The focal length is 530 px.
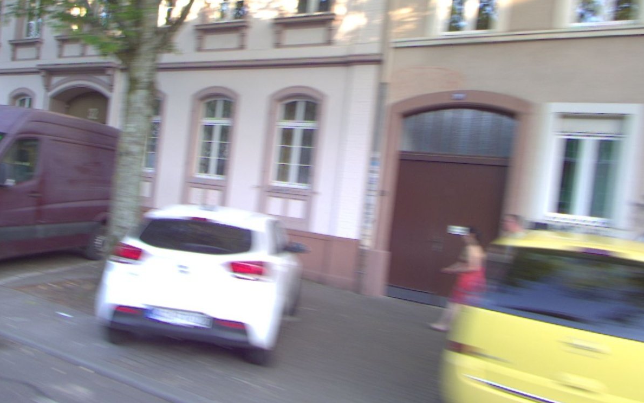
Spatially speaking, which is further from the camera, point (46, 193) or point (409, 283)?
point (409, 283)

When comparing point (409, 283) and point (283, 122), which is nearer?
point (409, 283)

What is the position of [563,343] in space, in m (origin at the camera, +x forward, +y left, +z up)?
(3.48, -1.50, -0.85)

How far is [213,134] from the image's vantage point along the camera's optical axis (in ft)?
43.7

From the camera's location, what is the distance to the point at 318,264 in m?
11.0

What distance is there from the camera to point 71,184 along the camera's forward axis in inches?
352

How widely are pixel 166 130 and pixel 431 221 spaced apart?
22.5 feet

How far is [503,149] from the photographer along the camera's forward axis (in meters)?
9.88

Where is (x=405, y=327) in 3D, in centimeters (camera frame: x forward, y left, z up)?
(798, -121, -179)

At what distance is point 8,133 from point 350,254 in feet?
20.8

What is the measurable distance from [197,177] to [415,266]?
5625 mm

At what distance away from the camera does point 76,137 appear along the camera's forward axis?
9121 mm

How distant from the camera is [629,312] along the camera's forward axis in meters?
3.64

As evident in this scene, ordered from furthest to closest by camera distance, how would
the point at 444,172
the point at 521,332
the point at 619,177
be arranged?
the point at 444,172, the point at 619,177, the point at 521,332

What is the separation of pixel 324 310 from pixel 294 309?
0.92m

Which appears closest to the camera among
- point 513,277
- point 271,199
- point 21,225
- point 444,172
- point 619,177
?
point 513,277

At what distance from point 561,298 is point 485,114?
699 cm

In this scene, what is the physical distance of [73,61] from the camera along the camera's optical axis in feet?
48.3

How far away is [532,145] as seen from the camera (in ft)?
31.2

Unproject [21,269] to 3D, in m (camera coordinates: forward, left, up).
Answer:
(8.35, 4.94, -1.08)

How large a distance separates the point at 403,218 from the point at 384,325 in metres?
3.04

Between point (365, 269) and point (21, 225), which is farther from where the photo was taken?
point (365, 269)

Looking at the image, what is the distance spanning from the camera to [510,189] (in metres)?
9.61
